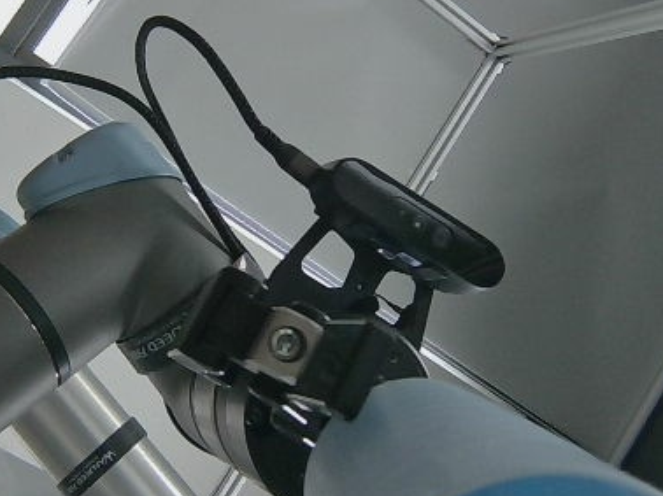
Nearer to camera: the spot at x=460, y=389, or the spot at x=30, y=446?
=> the spot at x=460, y=389
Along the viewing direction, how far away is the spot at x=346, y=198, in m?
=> 0.36 m
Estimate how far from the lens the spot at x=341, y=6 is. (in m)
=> 2.80 m
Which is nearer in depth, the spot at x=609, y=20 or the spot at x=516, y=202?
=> the spot at x=609, y=20
